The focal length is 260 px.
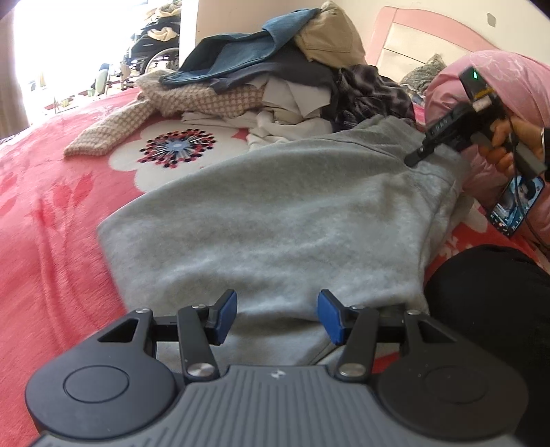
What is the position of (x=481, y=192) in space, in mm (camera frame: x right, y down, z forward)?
(394, -79, 378)

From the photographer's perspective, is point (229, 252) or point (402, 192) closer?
point (229, 252)

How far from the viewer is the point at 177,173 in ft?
1.03

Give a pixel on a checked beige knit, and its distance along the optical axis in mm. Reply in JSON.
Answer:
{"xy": [137, 120], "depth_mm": 398}

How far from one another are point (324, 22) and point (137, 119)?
41.7cm

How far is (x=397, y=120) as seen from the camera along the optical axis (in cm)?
36.9

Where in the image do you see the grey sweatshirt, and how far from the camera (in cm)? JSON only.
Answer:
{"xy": [275, 213], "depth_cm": 24.7}

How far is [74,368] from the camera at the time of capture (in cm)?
4.9

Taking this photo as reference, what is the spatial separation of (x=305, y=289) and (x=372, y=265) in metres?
0.06

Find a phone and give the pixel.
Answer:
(517, 203)

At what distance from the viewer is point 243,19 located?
55.42 inches

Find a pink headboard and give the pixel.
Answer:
[429,31]

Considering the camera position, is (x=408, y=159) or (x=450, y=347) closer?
(x=450, y=347)

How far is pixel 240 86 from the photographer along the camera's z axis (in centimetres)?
39.6

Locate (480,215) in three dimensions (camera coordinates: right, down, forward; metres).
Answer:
(0.364, -0.032, 0.358)

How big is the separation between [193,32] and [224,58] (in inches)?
56.49

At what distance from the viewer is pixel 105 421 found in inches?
1.44

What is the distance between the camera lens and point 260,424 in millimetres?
43

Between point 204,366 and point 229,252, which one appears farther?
point 229,252

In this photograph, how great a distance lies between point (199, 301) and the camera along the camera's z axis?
0.17 m

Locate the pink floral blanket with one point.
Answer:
[45,213]

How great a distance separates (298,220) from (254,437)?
0.21m
